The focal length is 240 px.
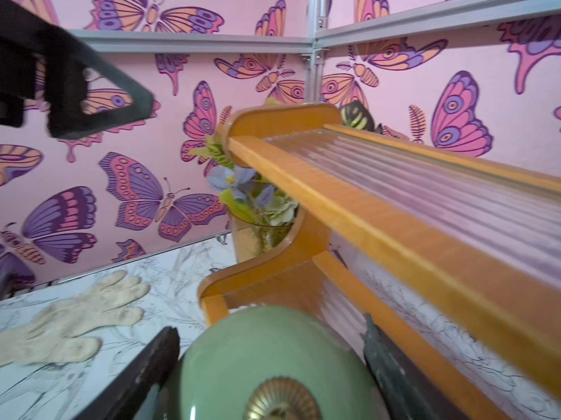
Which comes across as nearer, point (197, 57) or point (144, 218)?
point (197, 57)

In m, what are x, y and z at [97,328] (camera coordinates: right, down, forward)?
(-0.293, 0.177, 0.366)

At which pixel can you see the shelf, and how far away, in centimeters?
[393,236], 7.0 centimeters

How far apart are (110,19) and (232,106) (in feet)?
0.837

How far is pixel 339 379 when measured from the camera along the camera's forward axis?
7.5cm

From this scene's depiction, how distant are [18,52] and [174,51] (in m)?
0.361

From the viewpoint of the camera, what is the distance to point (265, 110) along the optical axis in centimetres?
17.6

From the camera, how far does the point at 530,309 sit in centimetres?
5.1

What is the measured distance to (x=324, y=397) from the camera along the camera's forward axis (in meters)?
0.070

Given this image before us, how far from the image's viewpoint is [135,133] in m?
0.477

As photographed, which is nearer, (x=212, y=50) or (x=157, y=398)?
(x=157, y=398)

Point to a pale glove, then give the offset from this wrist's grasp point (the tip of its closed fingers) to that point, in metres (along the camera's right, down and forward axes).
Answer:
[66,324], offset (-0.335, 0.119, 0.263)

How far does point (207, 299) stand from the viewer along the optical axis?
8.52 inches

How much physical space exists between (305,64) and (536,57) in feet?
1.403

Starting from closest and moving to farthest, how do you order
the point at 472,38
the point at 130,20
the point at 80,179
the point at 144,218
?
the point at 472,38 < the point at 130,20 < the point at 80,179 < the point at 144,218

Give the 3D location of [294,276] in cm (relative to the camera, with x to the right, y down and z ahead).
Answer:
(1.4, 6.6, 25.4)

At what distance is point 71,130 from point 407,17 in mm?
459

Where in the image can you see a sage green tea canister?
[267, 366]

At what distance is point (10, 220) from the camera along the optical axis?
0.431 meters

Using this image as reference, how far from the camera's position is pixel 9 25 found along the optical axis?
12.2 centimetres
